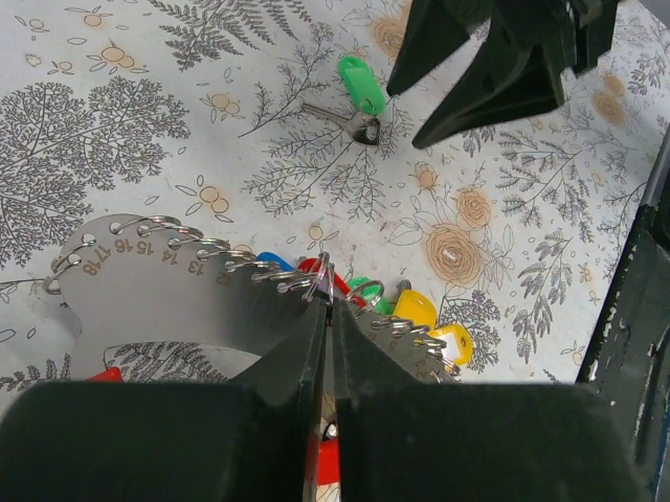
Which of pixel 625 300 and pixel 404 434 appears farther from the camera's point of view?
pixel 625 300

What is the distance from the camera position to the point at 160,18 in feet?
0.774

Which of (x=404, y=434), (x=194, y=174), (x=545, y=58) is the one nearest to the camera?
(x=404, y=434)

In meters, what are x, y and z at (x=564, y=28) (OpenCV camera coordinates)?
(0.078, -0.078, 0.138)

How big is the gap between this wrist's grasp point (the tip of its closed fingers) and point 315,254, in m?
0.071

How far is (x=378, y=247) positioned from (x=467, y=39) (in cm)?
12.6

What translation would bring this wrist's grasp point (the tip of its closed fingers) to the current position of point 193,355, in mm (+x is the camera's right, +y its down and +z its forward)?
(-60, 25, 29)

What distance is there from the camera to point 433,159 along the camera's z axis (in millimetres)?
272

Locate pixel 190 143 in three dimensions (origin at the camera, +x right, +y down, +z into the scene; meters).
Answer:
(-0.078, -0.059, 0.214)

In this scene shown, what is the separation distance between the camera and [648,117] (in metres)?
0.395

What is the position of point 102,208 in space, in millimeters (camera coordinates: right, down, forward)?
(-109, -22, 187)

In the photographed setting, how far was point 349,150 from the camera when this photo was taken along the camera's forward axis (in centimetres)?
25.0

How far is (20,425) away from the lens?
3.2cm

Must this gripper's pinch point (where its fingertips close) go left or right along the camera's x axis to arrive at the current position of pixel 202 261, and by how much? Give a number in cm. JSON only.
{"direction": "left", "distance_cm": 4.4}

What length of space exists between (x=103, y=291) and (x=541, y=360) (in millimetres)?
235

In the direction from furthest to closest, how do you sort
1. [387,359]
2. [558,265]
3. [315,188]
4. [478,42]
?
[478,42]
[558,265]
[315,188]
[387,359]

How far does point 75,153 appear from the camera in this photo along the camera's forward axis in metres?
0.192

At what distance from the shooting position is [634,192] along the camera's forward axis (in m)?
0.341

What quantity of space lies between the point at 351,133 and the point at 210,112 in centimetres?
8.4

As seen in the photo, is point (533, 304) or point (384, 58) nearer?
point (533, 304)

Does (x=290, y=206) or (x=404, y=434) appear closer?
(x=404, y=434)

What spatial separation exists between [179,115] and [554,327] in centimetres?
25.7

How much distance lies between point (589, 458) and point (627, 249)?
1.145 ft

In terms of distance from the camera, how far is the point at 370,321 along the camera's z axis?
15.7 centimetres

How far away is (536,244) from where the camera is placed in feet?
0.911

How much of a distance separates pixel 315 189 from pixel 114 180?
10.2 centimetres

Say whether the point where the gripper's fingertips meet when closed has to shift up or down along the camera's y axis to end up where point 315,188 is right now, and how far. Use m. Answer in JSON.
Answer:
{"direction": "up", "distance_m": 0.057}
